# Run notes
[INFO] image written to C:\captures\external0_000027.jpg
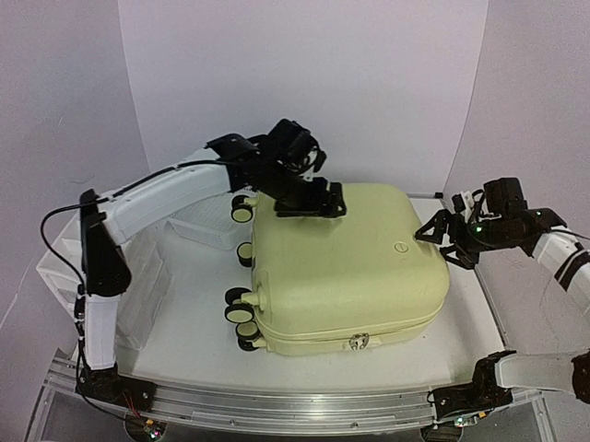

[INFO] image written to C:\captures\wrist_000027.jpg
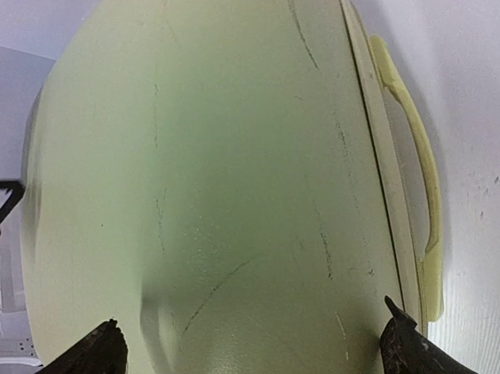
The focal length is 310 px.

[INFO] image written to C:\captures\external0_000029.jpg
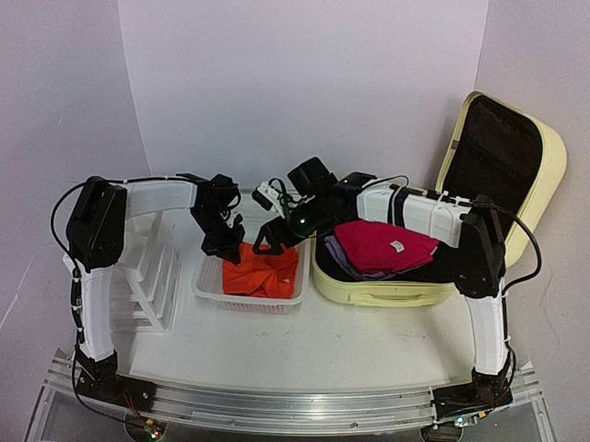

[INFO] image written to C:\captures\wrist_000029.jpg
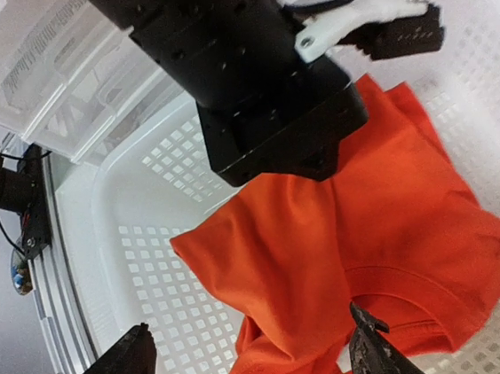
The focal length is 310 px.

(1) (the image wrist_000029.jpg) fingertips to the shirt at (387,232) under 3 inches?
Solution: Nope
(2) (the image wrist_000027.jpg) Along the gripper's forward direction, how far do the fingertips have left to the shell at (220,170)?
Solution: The shell at (220,170): 1 inch.
